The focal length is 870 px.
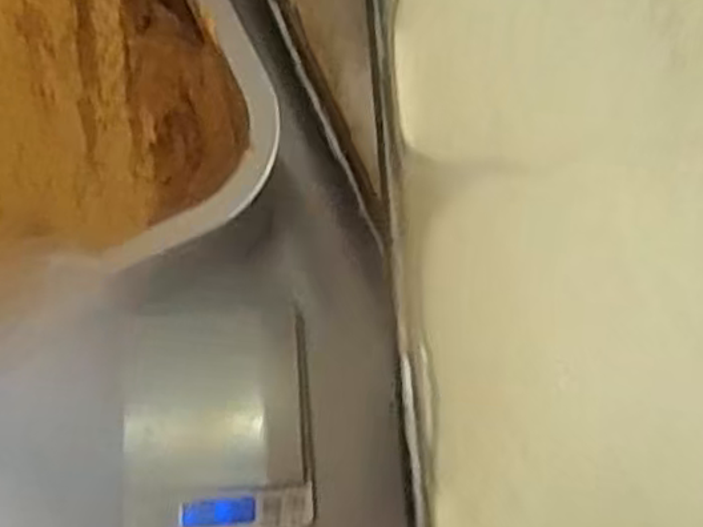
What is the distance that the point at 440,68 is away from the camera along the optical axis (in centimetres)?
43.7

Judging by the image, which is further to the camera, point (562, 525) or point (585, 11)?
point (585, 11)

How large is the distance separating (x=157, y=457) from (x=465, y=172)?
234mm

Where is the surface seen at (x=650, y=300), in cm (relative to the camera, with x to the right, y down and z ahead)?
(14.3, 1.8, 41.5)

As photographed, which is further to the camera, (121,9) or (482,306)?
(121,9)

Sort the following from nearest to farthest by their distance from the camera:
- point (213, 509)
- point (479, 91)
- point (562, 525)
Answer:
point (562, 525) < point (479, 91) < point (213, 509)

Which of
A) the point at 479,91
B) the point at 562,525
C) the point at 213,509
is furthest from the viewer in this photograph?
the point at 213,509

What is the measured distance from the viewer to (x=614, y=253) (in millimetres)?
418

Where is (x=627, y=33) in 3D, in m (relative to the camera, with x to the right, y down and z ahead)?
(0.141, -0.117, 0.440)

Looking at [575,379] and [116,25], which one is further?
[116,25]

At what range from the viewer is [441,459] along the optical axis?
1.319ft

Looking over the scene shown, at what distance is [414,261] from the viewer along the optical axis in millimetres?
421

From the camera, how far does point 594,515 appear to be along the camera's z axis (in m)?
0.392

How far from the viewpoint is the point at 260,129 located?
1.256ft

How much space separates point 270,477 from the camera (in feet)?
1.574

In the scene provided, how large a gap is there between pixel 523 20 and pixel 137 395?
292 mm

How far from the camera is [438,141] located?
427 millimetres

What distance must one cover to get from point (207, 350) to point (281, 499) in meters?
0.093

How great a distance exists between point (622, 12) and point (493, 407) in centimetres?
21.2

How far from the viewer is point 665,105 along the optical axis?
1.420 ft

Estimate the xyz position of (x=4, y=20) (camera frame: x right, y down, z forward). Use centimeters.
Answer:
(-18.2, -12.7, 46.1)

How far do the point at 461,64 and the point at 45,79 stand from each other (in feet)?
0.722

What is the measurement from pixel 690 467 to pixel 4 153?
1.242 feet
